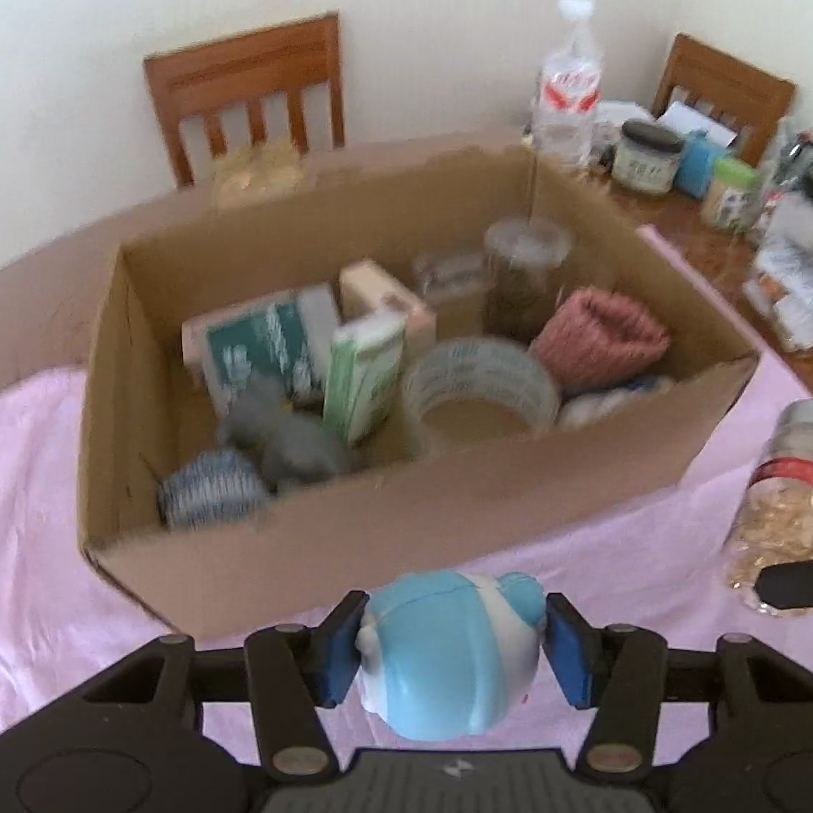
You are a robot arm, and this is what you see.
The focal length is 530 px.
Query: Against the pink cloth located at (x=21, y=569), is the light-blue toy located at (x=446, y=644) positioned right or left in this shot?
Result: right
Query: Does the light-blue toy located at (x=446, y=644) span more than 0.7 in in width? (yes/no)
Result: Yes
Query: In camera depth, does carrying the grey toy dog located at (x=291, y=446) to the light-blue toy located at (x=446, y=644) take it farther from the lens or closer to the lens?
Result: closer
Query: quick one: does the grey toy dog located at (x=291, y=446) move right or left to get to the light-blue toy located at (x=446, y=644)?
Result: right
